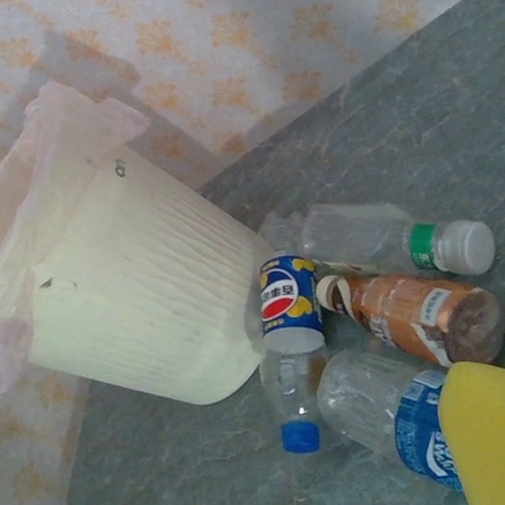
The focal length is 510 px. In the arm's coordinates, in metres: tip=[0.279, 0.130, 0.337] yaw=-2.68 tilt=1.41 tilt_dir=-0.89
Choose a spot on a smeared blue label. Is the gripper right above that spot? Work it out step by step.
Smeared blue label: at (423, 450)
Spot straight below the gripper: right of the picture
Gap right in the picture ≈ -0.101 m
Gap up in the picture ≈ 0.080 m
Picture right, in the arm's axes = (cos(yaw), sin(yaw)) = (cos(-2.68), sin(-2.68)) = (-0.895, -0.445)
Picture up, in the arm's axes = (-sin(yaw), cos(yaw)) = (0.445, -0.895)
Move = gap right × picture right + gap up × picture up = -0.101 × (-0.895, -0.445) + 0.080 × (0.445, -0.895) = (0.126, -0.027) m
Target = tip + move = (0.279, 0.130) + (0.126, -0.027) = (0.405, 0.103) m
Distance to move = √(0.126² + (-0.027)²) = 0.129 m
Lined up (within 0.02 m)? 0.129 ≥ 0.02, so no
